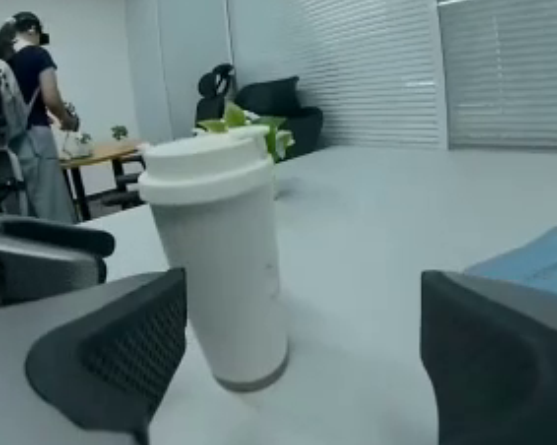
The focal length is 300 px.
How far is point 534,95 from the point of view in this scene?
1.733 ft

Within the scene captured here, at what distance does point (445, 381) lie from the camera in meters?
0.081

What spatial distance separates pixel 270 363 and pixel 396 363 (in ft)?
0.322

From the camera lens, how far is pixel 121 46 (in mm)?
2654

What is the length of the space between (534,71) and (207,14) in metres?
1.575

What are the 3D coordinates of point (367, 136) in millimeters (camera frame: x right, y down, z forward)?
(299, -277, 946)

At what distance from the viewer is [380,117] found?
875 mm

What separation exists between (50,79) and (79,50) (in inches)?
76.57

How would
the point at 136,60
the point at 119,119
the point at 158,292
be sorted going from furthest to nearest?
the point at 119,119 → the point at 136,60 → the point at 158,292

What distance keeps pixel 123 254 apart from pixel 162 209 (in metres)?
0.350

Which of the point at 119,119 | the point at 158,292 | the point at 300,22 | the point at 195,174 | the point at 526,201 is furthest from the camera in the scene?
the point at 119,119

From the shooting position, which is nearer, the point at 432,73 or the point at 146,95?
the point at 432,73

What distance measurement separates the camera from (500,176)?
51.2 centimetres

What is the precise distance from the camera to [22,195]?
1.248 metres

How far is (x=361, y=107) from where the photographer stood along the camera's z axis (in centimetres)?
91.3

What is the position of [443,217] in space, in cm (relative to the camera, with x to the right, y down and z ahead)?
(25.2, 0.3, 43.0)

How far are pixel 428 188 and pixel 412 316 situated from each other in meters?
0.352

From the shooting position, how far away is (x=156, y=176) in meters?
0.166

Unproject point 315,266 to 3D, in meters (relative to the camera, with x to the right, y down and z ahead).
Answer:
(0.047, 0.057, 0.388)

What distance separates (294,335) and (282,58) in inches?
43.65

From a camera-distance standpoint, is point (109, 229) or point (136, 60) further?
point (136, 60)

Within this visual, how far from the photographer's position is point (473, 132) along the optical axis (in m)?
0.685

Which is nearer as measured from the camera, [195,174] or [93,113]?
[195,174]
